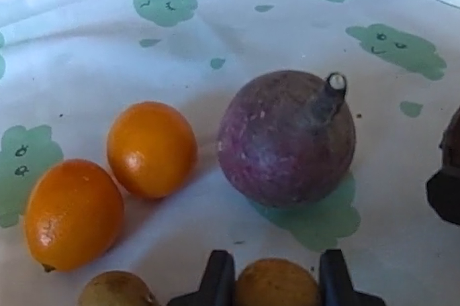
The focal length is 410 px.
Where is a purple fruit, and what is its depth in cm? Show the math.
Location: (285, 140)
Opposite edges: (217, 139), (355, 139)
Size in the image = 355 - 217 = 138 px
Real size ~ 4.8 cm
Distance from the camera = focal length * real size / size in the image = 410 * 4.8 / 138 = 14.3 cm
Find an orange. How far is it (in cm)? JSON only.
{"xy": [151, 137], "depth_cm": 14.7}
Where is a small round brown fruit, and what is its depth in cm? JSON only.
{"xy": [274, 298], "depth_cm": 10.1}
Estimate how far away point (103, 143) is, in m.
0.183
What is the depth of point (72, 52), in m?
0.234
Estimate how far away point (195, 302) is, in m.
0.093
